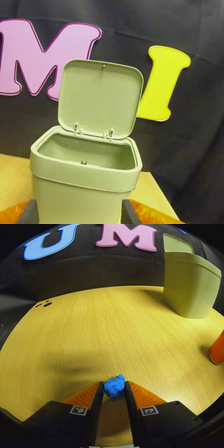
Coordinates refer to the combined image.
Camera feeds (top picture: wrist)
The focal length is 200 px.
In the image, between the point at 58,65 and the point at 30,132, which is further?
the point at 30,132

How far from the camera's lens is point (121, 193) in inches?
11.27

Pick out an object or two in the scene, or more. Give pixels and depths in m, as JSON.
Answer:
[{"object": "lid", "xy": [100, 99], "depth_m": 0.459}, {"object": "bin", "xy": [85, 188], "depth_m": 0.285}]

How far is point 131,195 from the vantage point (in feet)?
2.11

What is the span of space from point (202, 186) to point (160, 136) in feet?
1.19

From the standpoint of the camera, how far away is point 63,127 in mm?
479

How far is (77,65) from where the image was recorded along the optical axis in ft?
1.42

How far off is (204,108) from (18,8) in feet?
2.58

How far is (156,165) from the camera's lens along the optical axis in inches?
31.79

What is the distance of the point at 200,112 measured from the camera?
715 mm

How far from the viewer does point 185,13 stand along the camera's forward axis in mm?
568

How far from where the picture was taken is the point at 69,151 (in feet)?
1.66

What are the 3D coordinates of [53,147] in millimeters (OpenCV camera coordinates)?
(-149, 104, 473)

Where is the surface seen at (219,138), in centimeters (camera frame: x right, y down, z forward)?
(47.3, 12.1, 74.0)

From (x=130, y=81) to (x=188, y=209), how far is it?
79.2 cm

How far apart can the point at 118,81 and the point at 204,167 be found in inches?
25.35

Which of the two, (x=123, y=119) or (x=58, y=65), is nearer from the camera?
(x=123, y=119)

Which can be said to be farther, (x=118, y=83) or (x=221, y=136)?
(x=221, y=136)
